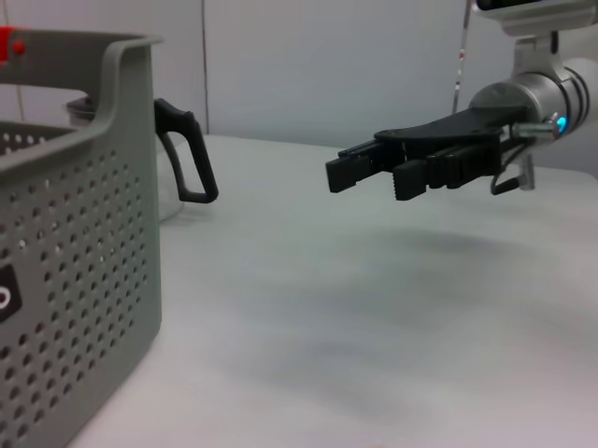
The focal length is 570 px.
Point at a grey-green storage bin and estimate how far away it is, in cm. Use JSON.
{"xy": [79, 256], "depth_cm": 27.3}
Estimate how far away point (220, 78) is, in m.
0.919
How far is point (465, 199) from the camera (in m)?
0.663
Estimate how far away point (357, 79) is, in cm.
87.6
